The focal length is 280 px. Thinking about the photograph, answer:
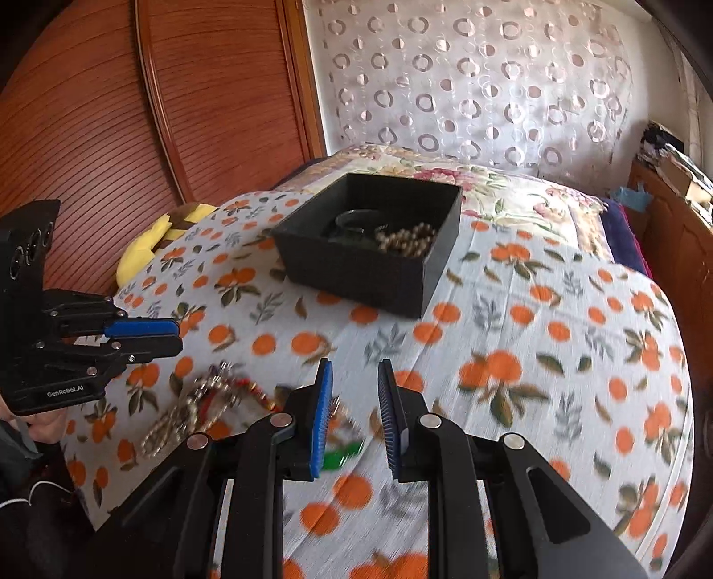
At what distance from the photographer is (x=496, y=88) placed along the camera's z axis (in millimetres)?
1229

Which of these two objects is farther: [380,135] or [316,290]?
[380,135]

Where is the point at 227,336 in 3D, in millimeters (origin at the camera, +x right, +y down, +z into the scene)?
(-107, 30, 213)

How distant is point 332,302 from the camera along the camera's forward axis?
225 millimetres

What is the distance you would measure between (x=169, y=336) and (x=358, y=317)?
0.459 feet

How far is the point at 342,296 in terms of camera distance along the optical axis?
0.224 m

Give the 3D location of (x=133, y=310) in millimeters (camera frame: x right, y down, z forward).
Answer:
(-275, 12, 260)

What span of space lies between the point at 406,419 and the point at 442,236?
0.477 ft

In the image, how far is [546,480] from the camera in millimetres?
47

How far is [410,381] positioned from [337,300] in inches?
3.62

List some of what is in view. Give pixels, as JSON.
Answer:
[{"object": "bead strand", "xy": [408, 238]}]

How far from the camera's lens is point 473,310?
0.199m

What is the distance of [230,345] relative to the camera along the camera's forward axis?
20.5 cm

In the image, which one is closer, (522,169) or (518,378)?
(518,378)

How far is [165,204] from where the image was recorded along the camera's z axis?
740mm

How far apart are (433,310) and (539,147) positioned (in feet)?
6.538

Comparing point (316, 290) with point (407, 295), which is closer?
point (407, 295)

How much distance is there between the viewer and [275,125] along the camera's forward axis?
3.339 feet
